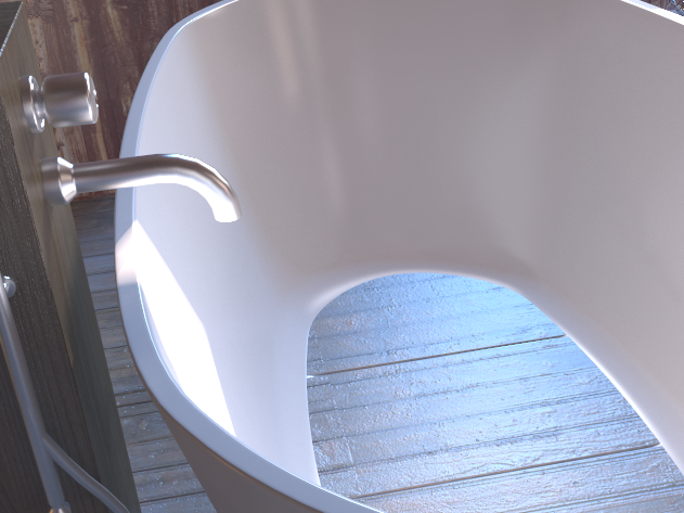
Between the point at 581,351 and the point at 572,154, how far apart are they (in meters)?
0.48

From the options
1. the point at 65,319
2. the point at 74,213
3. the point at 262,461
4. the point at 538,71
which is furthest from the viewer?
the point at 74,213

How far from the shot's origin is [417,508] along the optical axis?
172 centimetres

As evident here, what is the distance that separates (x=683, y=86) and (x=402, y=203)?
0.79 meters

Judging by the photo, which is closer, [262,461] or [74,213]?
[262,461]

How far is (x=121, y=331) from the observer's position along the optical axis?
2.28 metres

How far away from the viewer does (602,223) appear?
2.18 metres

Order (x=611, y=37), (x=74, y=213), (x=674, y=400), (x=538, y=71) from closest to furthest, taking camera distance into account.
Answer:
(x=674, y=400), (x=611, y=37), (x=538, y=71), (x=74, y=213)

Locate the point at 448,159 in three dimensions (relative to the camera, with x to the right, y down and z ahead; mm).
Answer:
(272, -247, 2481)

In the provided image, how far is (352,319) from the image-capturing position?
2.27 meters

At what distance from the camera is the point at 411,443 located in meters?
1.87

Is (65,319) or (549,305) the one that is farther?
(549,305)

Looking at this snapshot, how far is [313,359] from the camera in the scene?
2137 mm

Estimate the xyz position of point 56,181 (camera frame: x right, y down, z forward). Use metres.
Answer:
(-0.34, -0.09, 1.16)

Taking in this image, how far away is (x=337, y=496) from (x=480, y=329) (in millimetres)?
1404

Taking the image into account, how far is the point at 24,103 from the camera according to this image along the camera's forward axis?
1.10 m

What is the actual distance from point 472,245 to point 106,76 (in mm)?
1178

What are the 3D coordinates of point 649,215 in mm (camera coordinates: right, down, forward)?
(646, -86, 2031)

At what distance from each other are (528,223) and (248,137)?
72 centimetres

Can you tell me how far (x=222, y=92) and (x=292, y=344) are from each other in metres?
0.60

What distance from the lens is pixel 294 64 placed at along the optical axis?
242 centimetres

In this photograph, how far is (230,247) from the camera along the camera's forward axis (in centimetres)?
207

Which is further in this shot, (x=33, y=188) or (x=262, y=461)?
(x=33, y=188)
